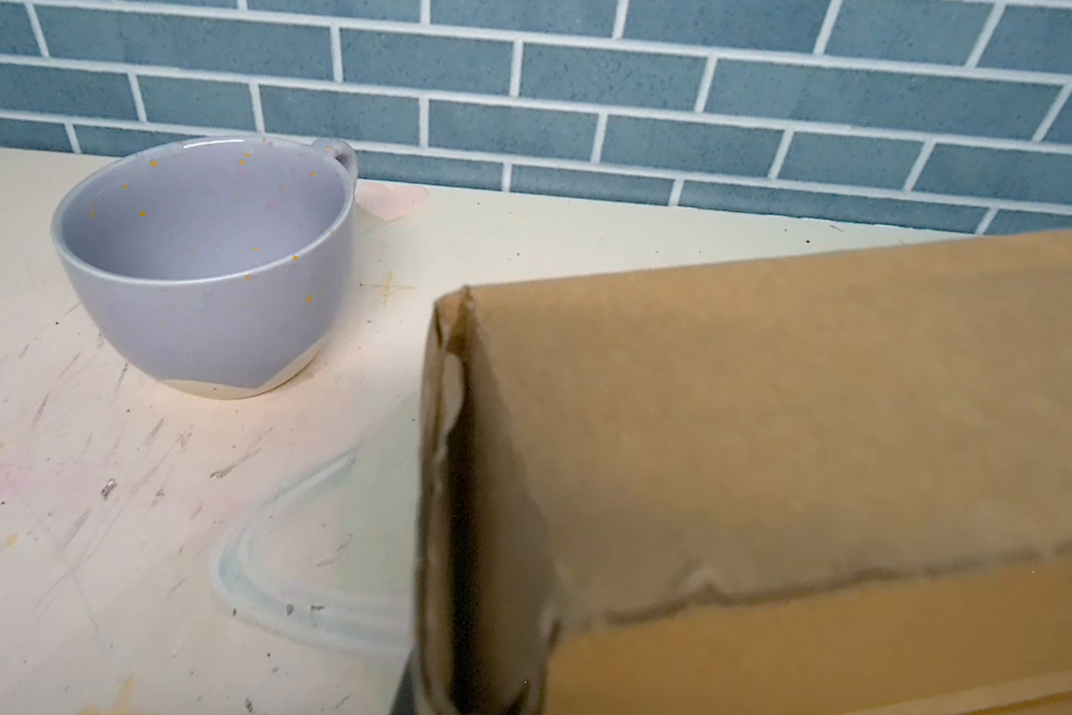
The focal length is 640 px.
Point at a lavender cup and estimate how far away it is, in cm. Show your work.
Location: (206, 234)
Endpoints: (204, 138), (204, 395)
Size in the image = 395 - 138 = 257 px
Real size ~ 12.2 cm
Distance from the camera = focal length * real size / size in the image = 640 * 12.2 / 257 = 30.4 cm
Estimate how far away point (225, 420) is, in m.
0.286
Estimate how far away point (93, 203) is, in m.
0.281
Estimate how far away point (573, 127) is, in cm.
46.1
